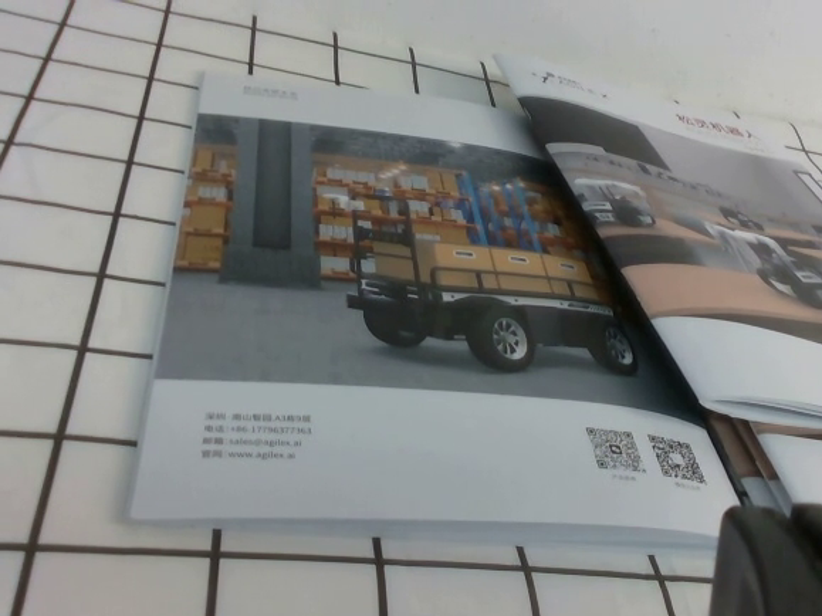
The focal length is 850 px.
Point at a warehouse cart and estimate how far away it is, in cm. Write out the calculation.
Pixel: (415, 298)
Endpoints: (352, 263), (620, 325)
Size in the image = √((620 − 352)² + (325 − 263)²) = 275 px
Actual size ≈ 11.7 cm
Depth = focal length × actual size ÷ size in the image = 850 × 11.7 ÷ 275 = 36.2 cm
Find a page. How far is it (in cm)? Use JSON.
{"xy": [399, 351], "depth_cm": 32.1}
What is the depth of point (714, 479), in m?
0.316
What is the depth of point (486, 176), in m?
0.432
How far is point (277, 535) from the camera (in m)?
0.260
